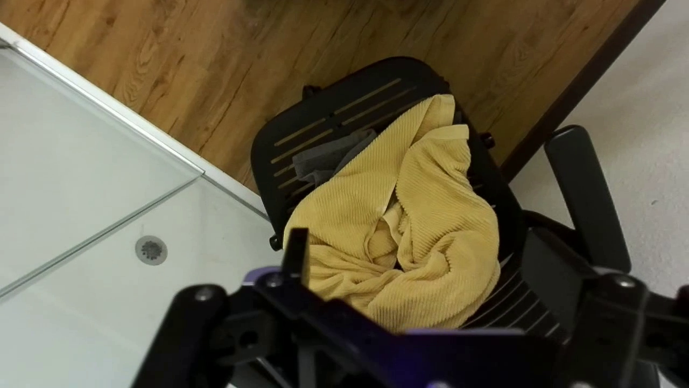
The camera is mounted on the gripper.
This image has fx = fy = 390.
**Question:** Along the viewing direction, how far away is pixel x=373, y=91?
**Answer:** 73.3 centimeters.

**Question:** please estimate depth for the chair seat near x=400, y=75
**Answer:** 72.1 centimeters.

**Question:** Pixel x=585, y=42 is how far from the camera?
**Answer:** 118.1 centimeters.

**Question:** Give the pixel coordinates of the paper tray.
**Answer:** No paper tray in this image.

